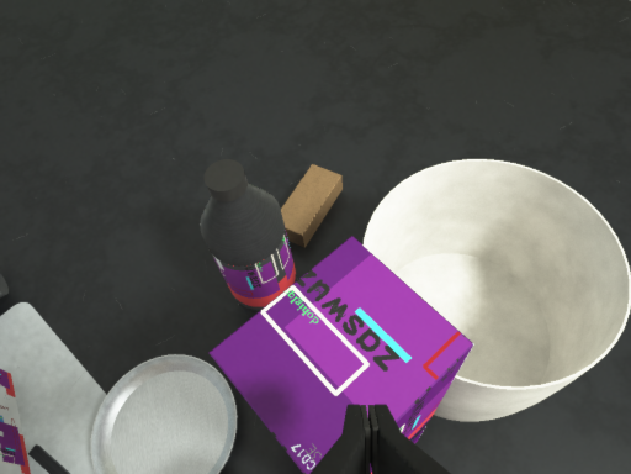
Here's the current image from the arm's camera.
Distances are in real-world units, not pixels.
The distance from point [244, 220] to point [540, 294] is 29.9 cm.
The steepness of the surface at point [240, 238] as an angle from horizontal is 61°.
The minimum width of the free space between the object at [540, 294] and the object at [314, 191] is 9.4 cm.
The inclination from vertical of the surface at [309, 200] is 90°.
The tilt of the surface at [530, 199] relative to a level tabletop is 89°.
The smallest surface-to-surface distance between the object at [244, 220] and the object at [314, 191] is 2.7 cm.
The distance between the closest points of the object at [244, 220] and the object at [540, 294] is 7.2 cm.
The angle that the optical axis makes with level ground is 58°.
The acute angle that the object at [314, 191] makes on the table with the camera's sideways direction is 61°.
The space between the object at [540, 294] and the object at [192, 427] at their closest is 13.4 cm.
